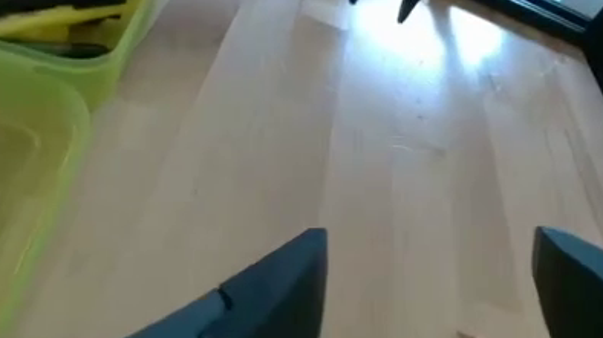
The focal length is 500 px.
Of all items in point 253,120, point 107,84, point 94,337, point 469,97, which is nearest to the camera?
point 94,337

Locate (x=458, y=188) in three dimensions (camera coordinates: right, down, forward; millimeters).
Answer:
(119, 15, 365)

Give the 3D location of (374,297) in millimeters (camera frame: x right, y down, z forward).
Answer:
(42, 74, 283)

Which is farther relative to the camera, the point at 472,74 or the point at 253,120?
the point at 472,74

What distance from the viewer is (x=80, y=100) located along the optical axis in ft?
0.876

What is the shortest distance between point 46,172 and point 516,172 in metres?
0.337

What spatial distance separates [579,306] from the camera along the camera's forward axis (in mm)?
79

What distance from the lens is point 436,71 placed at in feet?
1.522

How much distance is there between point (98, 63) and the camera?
0.283 meters

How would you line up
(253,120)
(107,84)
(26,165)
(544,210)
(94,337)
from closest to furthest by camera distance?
(94,337) < (26,165) < (107,84) < (253,120) < (544,210)

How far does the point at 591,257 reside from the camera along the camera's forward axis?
81 mm

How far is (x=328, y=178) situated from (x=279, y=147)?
1.50 inches

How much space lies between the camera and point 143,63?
1.128 feet

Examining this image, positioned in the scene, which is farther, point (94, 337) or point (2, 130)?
point (2, 130)

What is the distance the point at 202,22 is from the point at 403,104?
172mm

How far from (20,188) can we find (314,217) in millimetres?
152

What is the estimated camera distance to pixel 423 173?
363mm

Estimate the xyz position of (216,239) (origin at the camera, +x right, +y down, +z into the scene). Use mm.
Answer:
(-44, 38, 276)

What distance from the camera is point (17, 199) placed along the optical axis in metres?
0.256

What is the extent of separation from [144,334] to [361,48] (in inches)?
16.15

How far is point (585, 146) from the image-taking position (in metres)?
0.467

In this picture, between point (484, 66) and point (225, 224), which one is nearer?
point (225, 224)

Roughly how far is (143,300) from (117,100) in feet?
0.435
